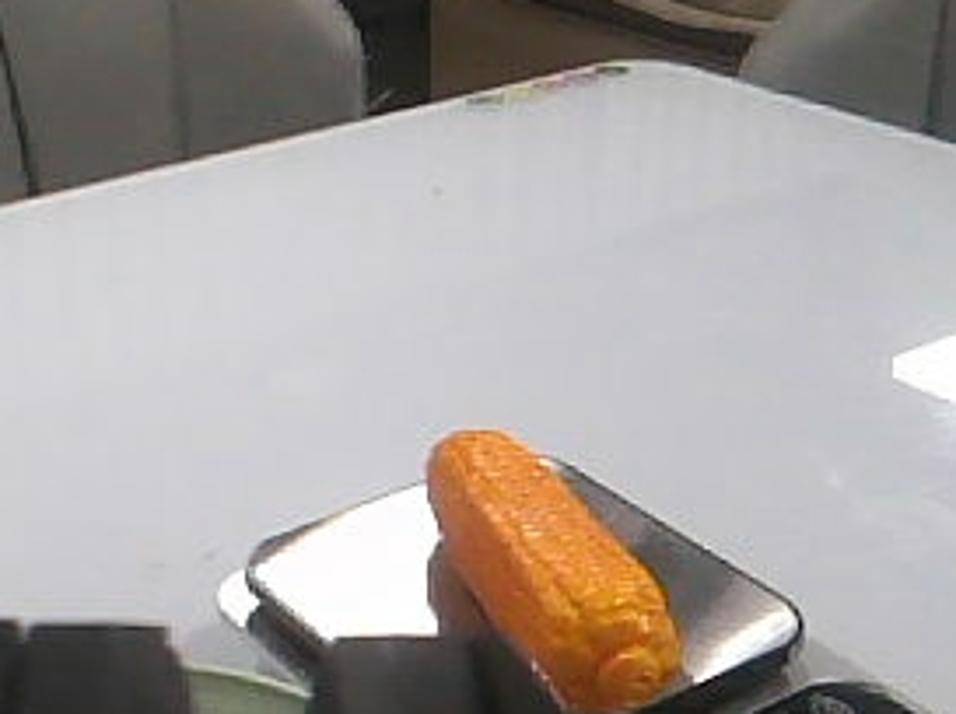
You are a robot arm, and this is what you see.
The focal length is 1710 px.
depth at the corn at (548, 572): 494 mm
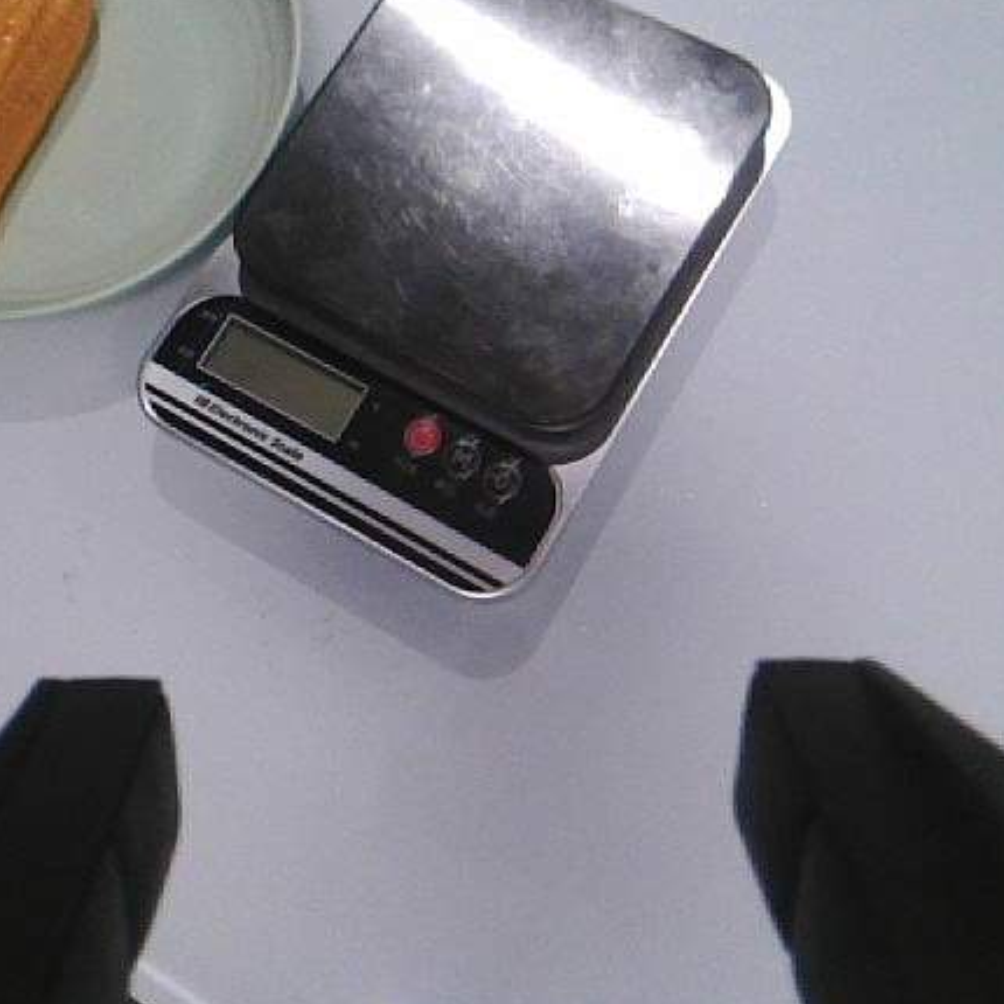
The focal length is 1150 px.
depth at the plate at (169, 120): 424 mm
